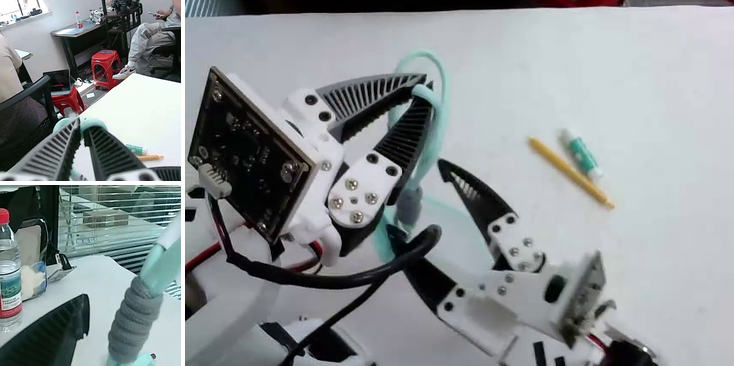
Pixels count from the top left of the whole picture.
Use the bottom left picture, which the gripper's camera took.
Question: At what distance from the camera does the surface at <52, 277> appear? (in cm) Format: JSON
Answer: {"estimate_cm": 64.7}

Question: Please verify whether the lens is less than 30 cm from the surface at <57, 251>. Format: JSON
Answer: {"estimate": false}

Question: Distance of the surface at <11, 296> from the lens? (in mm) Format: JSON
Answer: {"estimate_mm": 480}

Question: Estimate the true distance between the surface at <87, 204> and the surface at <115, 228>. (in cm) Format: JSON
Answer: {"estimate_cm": 14.8}

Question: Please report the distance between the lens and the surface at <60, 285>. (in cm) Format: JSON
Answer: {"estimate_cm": 65.5}

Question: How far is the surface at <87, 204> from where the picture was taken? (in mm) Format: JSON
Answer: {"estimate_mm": 838}

